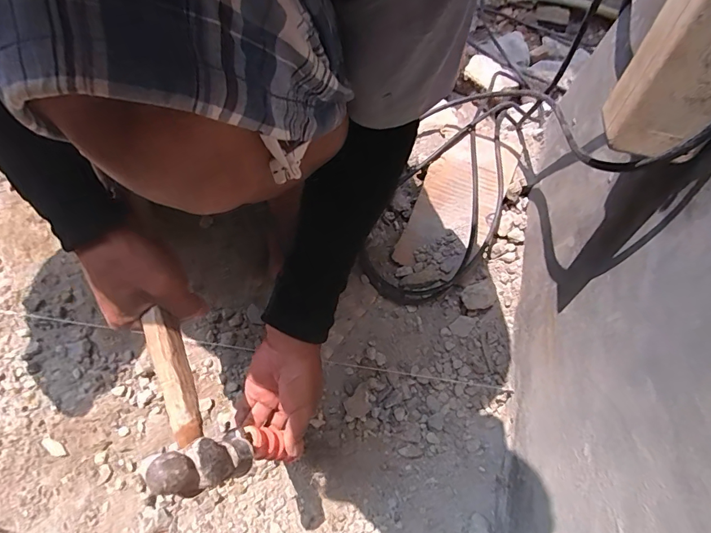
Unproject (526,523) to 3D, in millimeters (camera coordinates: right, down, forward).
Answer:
(183, 275, 443)

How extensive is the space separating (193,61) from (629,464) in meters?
0.355

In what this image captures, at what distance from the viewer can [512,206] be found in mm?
622

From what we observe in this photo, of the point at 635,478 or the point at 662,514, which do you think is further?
the point at 635,478

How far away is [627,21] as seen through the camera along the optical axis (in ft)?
1.306

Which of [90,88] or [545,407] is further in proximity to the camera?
[545,407]

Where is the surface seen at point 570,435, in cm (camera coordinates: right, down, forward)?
(19.7, 15.5, 37.9)

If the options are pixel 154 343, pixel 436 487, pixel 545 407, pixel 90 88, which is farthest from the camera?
pixel 436 487

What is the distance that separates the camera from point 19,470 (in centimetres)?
60.1

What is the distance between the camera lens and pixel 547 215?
0.534 m

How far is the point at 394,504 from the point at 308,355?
0.877 feet

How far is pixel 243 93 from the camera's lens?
18.0 centimetres

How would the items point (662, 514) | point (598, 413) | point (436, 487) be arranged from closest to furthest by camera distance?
point (662, 514) → point (598, 413) → point (436, 487)

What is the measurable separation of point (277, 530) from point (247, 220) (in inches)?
16.98

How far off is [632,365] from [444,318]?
30.9 cm

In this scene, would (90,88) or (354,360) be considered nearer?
(90,88)

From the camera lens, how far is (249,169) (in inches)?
8.74

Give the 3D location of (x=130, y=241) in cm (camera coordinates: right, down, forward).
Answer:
(-19.0, -2.1, 37.1)

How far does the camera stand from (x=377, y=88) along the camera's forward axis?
0.319 meters

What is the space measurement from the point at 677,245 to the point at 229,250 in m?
0.543

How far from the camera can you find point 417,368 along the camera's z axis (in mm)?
589

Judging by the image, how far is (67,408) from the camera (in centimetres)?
60.2

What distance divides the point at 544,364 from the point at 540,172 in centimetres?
27.2
